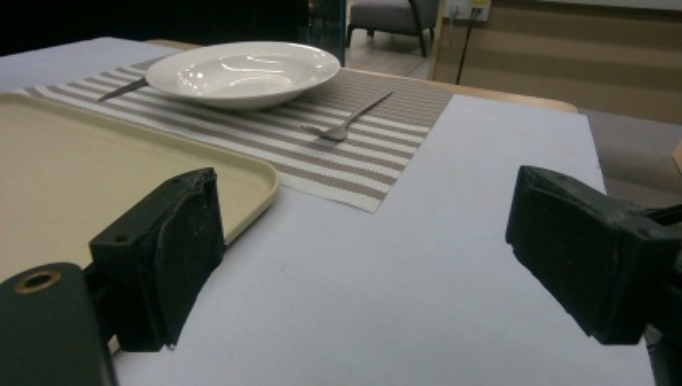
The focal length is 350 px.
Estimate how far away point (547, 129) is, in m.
0.356
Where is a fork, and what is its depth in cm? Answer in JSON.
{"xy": [336, 134], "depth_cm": 33.3}
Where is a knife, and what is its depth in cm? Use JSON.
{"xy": [131, 86], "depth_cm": 43.6}
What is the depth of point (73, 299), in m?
0.056
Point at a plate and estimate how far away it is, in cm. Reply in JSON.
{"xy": [250, 76], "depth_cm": 45.2}
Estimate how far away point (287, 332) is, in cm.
16.7
